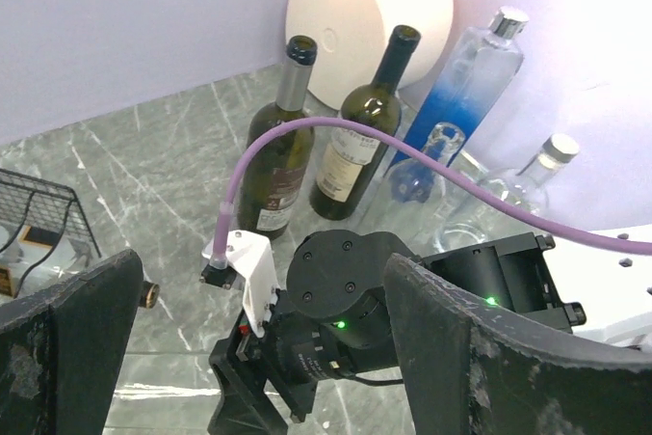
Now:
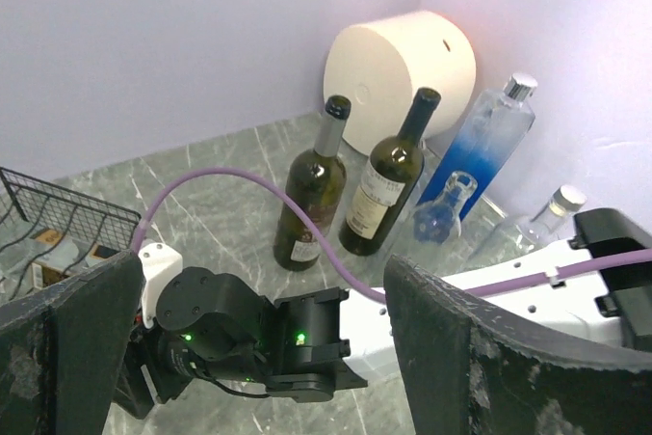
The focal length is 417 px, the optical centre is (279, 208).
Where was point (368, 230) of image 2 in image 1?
[341, 192]
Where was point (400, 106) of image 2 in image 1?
[371, 51]
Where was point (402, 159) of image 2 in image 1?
[376, 111]
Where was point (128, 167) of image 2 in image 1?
[67, 133]
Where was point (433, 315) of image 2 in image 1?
on the gripper
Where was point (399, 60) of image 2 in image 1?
out of view
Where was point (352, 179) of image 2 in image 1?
[321, 137]
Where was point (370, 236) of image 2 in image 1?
[343, 199]
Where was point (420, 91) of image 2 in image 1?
[397, 29]
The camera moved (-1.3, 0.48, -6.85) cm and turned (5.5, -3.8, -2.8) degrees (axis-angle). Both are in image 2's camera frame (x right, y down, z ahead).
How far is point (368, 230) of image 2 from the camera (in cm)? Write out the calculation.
Same point in image 1: (341, 192)
Lens distortion: small
Without the rotation = (341, 192) rotated by (-5.5, 3.8, 2.8) degrees = (369, 236)
Shift in y = 236 - 230 = 6 px, too small to triangulate
Estimated depth ~ 63.5 cm
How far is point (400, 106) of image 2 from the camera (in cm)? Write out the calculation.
Same point in image 1: (371, 51)
Lens distortion: small
Without the rotation = (371, 51) rotated by (-5.5, 3.8, 2.8) degrees = (404, 98)
Shift in y = 98 - 106 = -8 px, too small to triangulate
Estimated depth ~ 70.4 cm
